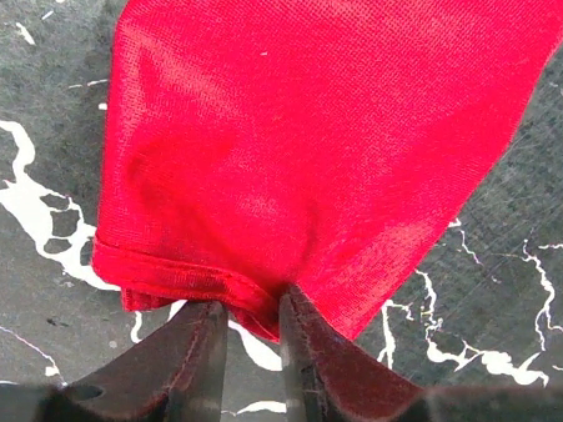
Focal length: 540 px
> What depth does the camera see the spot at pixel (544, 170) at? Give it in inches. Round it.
6 in.
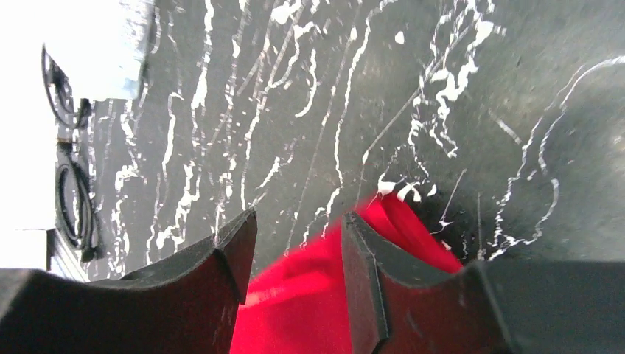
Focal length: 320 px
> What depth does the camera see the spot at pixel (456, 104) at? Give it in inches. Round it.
6 in.
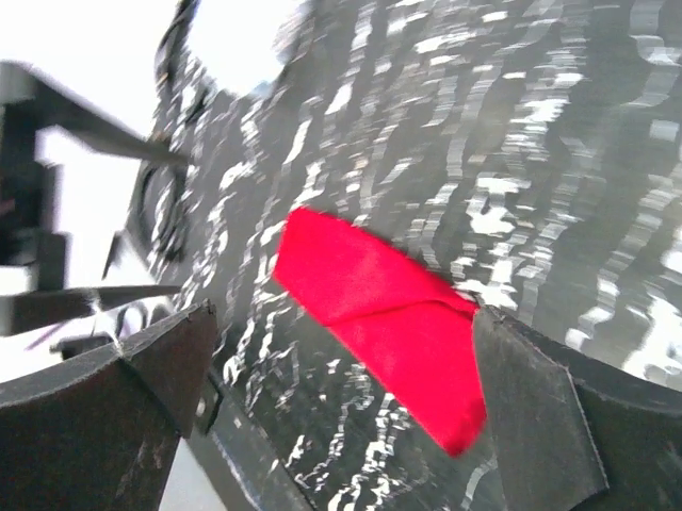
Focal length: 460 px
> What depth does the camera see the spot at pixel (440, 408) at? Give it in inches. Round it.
13 in.
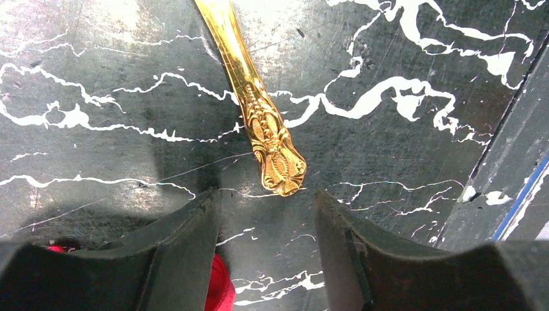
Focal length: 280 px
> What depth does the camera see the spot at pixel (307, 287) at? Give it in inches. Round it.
8 in.
